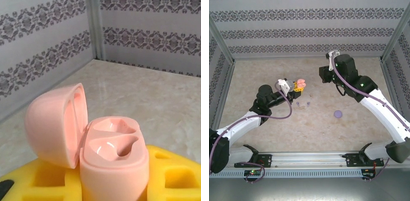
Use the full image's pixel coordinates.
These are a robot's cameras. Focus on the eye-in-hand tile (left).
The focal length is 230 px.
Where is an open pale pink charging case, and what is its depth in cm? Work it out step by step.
Pixel: (112, 155)
Endpoints: (47, 92), (138, 197)
Apparent size = √((138 - 47)² + (197 - 92)²) = 139 px
Actual size ≈ 4.0 cm
Distance = focal length × actual size / apparent size = 230 × 4.0 / 139 = 6.6 cm
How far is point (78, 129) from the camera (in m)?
0.079
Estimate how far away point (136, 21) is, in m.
0.782
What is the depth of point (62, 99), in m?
0.066
